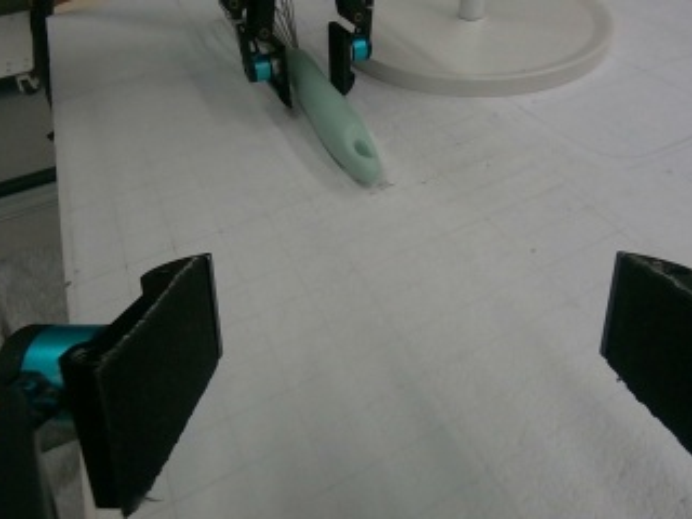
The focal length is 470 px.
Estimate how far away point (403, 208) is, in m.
0.239
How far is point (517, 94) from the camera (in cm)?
30.6
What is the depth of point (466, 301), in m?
0.197
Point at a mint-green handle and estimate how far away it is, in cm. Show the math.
Location: (336, 124)
Endpoints: (315, 127), (349, 104)
Size in the image = sqrt((349 - 315)^2 + (127 - 104)^2) = 41 px
Actual size ≈ 2.3 cm
Depth = focal length * actual size / size in the image = 470 * 2.3 / 41 = 26.4 cm
